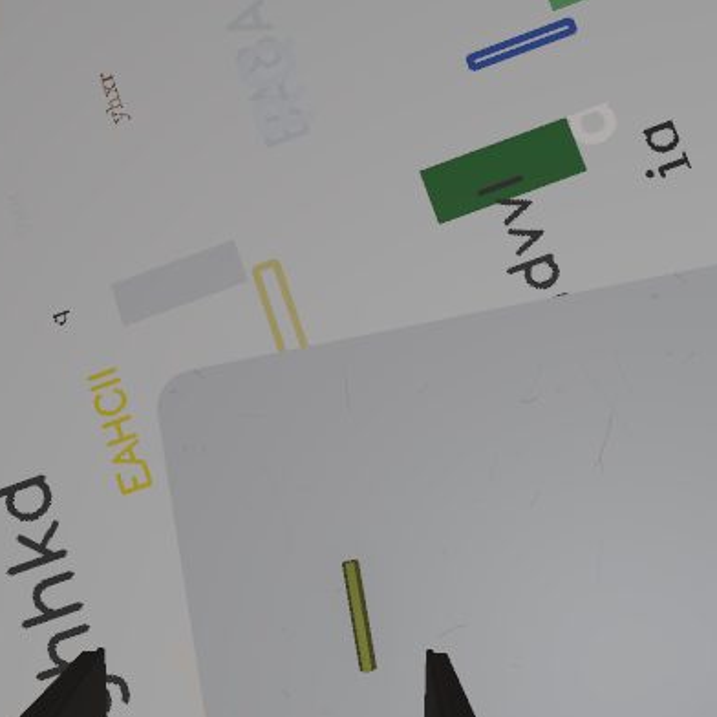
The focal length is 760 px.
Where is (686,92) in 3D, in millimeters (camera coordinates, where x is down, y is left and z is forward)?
(-91, -112, 261)

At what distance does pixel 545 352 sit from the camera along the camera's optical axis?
253 mm

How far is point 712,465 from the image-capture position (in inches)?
9.55

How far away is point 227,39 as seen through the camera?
11.03 inches

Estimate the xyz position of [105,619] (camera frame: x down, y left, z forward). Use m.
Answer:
(0.089, 0.086, 0.255)

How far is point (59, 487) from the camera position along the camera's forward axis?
263mm

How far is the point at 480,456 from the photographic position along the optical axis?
0.250m

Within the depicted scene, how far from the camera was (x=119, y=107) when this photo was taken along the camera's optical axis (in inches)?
11.04

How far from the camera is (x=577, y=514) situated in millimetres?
244

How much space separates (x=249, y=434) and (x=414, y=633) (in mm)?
86

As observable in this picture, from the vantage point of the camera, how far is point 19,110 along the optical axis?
0.932ft

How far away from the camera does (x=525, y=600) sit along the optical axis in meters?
0.242

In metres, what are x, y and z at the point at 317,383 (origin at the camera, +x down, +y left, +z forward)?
(0.009, 0.014, 0.259)
